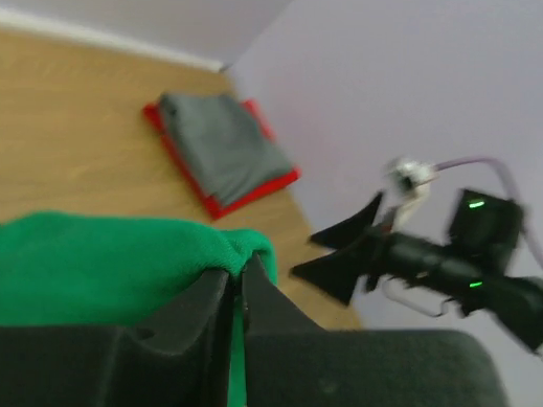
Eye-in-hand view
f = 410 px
**the depth at the surface at (252, 78) in cm? Just the number.**
91.9

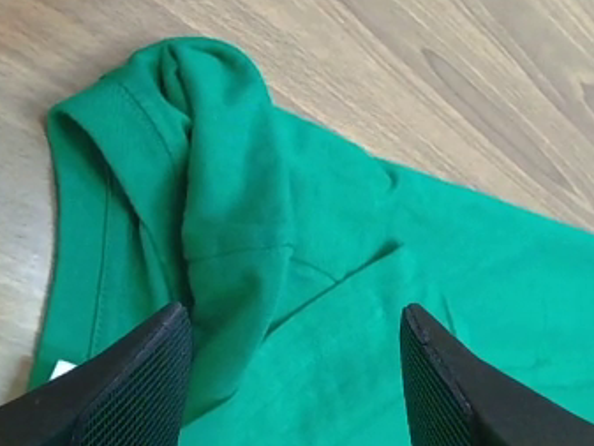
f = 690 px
**the depth at the surface at (538, 120) in cm? Just the number.**
41.3

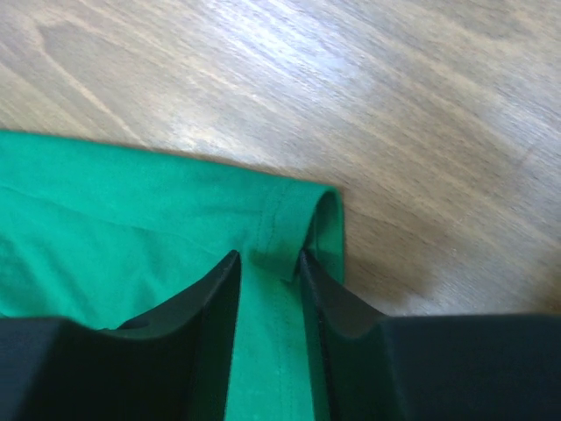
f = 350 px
**the depth at the surface at (130, 28) in cm? Just the number.**
15.6

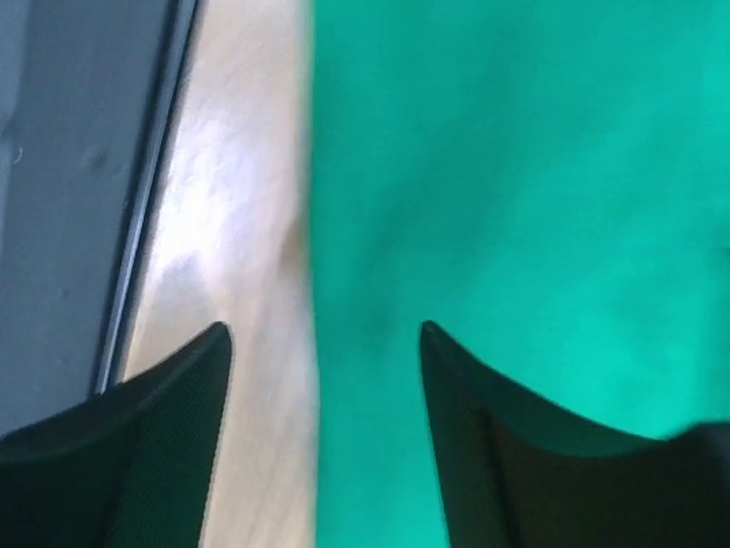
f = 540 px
**the depth at the surface at (71, 222) in cm? Just the number.**
17.9

